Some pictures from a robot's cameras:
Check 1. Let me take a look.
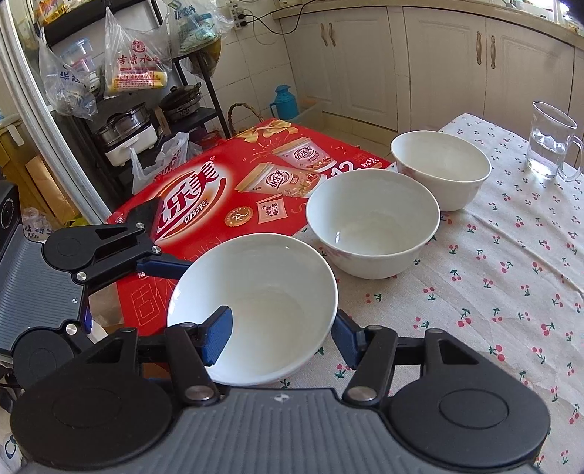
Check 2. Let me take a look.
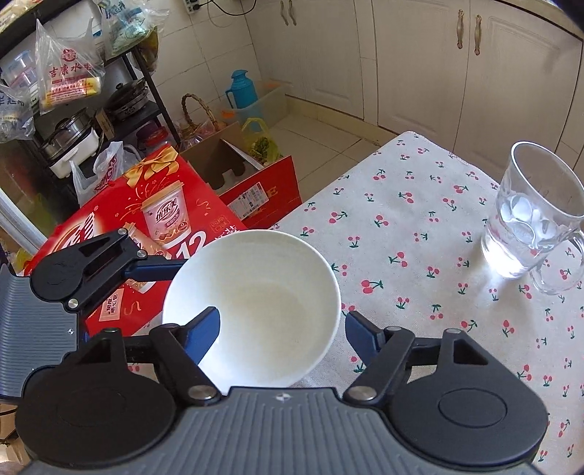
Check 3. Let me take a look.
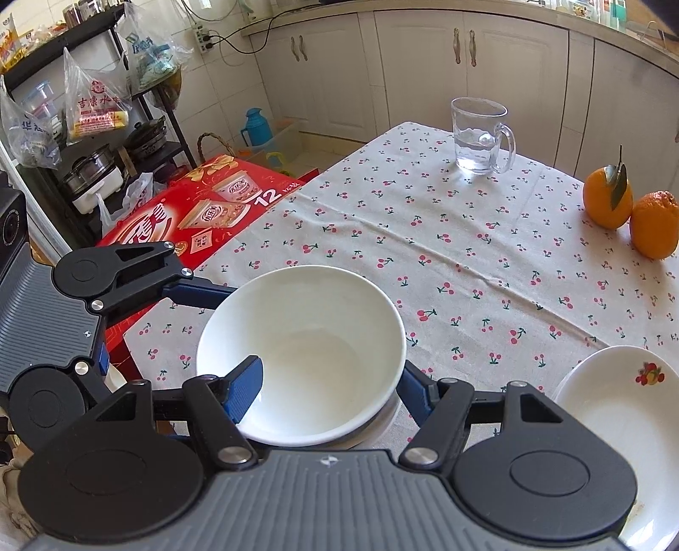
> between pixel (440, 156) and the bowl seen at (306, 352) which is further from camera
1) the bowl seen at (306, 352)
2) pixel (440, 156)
2) pixel (440, 156)
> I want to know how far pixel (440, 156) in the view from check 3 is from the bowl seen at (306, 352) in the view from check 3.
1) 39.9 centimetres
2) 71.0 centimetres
1) 39.9 centimetres
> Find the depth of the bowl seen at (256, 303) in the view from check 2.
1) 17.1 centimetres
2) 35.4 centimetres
1) 17.1 centimetres
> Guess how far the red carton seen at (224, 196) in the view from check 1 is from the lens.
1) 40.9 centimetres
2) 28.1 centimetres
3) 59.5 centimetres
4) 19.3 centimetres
1) 40.9 centimetres
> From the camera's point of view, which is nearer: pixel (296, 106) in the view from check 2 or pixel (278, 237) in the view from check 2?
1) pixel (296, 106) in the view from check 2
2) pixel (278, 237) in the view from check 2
2) pixel (278, 237) in the view from check 2
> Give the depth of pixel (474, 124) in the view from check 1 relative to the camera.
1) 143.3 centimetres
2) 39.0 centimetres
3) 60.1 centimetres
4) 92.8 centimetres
2) 39.0 centimetres
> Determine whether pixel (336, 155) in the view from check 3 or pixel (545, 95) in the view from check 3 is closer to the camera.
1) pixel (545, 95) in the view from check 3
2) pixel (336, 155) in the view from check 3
1) pixel (545, 95) in the view from check 3
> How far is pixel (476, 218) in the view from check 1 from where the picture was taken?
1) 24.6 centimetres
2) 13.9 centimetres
1) 24.6 centimetres
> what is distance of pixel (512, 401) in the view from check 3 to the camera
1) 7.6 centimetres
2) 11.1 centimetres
1) 7.6 centimetres
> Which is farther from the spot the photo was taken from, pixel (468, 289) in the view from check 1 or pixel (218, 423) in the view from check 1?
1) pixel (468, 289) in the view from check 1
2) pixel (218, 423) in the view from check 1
1) pixel (468, 289) in the view from check 1
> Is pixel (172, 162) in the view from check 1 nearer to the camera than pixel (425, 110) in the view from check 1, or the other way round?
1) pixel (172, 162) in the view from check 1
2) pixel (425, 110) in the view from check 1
1) pixel (172, 162) in the view from check 1
